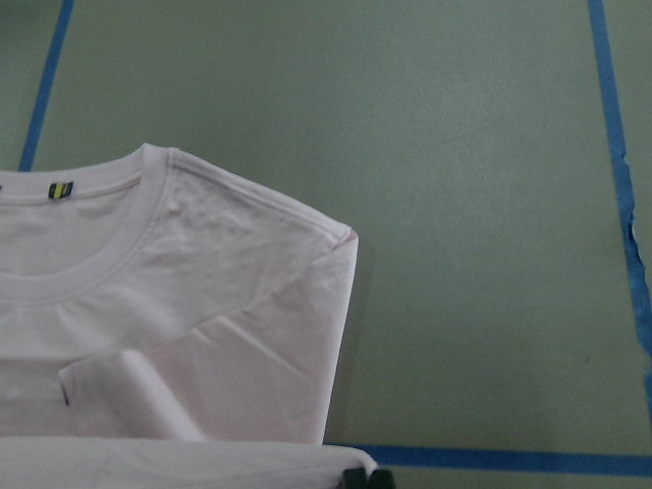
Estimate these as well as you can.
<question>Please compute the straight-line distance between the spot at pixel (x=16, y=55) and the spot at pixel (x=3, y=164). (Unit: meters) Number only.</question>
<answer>0.098</answer>
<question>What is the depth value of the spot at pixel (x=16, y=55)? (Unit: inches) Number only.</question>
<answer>14.7</answer>
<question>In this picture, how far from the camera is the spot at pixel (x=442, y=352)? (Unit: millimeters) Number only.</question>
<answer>273</answer>
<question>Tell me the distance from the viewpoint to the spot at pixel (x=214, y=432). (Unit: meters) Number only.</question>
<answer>0.269</answer>
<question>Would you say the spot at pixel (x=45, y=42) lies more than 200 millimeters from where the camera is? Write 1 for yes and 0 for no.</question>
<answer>1</answer>
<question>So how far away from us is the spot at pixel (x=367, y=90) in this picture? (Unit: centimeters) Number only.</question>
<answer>33.2</answer>
